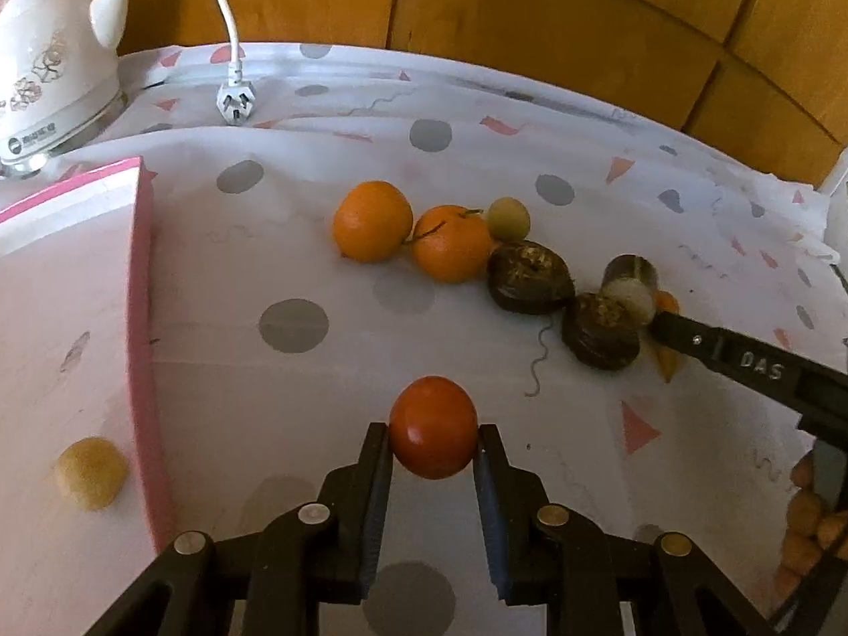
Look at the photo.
Reading across the image the way English is read, which one comes later, the tan ball or the small tan fruit at 507,216? Answer: The small tan fruit
If this photo were printed on thin paper and viewed through the back against a light, would the tan ball appear to the left or right of the red tomato at 434,426? Answer: Right
If a ripple spread out evenly in all directions from the camera, which object would it pass first, the small tan fruit at 507,216 or the tan ball? Answer: The tan ball
If a cord tied at the lens exactly reached the tan ball, would it be too short for the small tan fruit at 507,216? Answer: Yes
Nudging the pink tray at 140,329 so it sits nearer the image's vertical centre line means moving it which way, right or left? Answer: Right
After rotating the image 180 degrees, would the small tan fruit at 507,216 be shown higher than the tan ball? Answer: No
